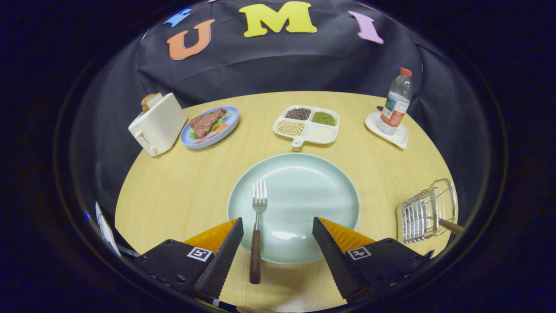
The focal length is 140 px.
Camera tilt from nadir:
41 degrees
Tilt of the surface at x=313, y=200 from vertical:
87 degrees
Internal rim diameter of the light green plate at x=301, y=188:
7.5 in
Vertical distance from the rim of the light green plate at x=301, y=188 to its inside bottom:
0.8 in
